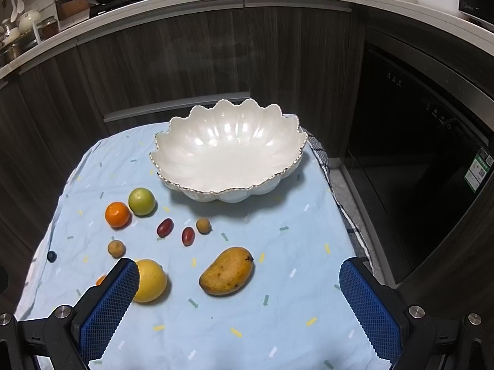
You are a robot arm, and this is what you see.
- Planning a pinch grasp on the mango @ column 227, row 274: how wide is it? Reply in plain English.
- Looks like 4.8 cm.
- How far away from the viewer does the white scalloped bowl @ column 227, row 152 sit? Reply in plain English.
- Looks like 49.3 cm.
